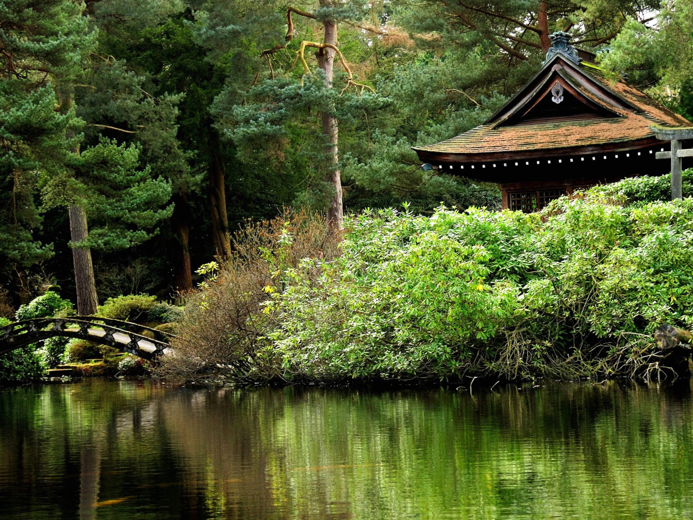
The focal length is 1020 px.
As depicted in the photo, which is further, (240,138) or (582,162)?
(240,138)

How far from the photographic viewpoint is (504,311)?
14569 mm

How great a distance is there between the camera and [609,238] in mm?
15521

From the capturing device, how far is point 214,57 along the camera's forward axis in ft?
103

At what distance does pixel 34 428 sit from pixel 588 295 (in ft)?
26.1

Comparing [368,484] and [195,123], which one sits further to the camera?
[195,123]

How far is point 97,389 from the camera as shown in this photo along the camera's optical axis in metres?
20.7

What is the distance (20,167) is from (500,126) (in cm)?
1076

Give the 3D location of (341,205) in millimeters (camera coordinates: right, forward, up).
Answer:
(-163, 31127, 1643)

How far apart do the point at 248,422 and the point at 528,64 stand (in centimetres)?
2196

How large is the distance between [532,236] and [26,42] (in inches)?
440

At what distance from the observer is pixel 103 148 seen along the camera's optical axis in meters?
24.6

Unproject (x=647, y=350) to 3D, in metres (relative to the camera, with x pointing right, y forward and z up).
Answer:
(4.38, 14.70, -1.31)

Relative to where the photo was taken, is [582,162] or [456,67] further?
[456,67]

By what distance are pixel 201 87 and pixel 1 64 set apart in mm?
13958

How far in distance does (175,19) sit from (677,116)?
1909 centimetres

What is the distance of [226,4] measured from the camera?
98.7ft

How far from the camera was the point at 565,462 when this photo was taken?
7.54 meters

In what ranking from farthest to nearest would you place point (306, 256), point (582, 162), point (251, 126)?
1. point (251, 126)
2. point (582, 162)
3. point (306, 256)

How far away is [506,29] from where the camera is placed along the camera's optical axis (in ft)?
106

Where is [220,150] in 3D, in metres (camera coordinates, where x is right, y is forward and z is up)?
(-4.49, 36.93, 3.91)

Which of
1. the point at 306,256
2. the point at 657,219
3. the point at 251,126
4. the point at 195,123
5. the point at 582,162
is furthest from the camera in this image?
the point at 195,123

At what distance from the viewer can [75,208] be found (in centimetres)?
3012
